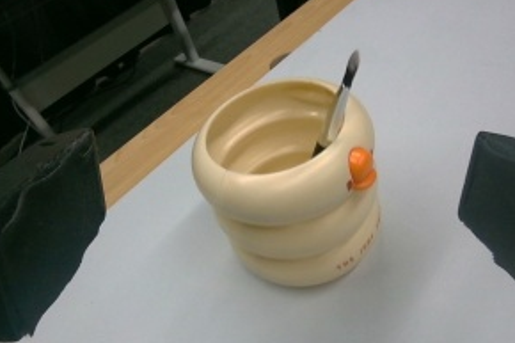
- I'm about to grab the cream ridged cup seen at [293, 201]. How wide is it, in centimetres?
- 9.0 cm
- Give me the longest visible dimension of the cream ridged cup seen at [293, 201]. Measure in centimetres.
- 12.7 cm
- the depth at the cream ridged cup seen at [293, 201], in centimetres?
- 18.6 cm
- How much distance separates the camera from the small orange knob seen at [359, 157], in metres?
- 0.186 m
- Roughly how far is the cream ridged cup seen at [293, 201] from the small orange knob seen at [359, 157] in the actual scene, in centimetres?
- 3.8 cm
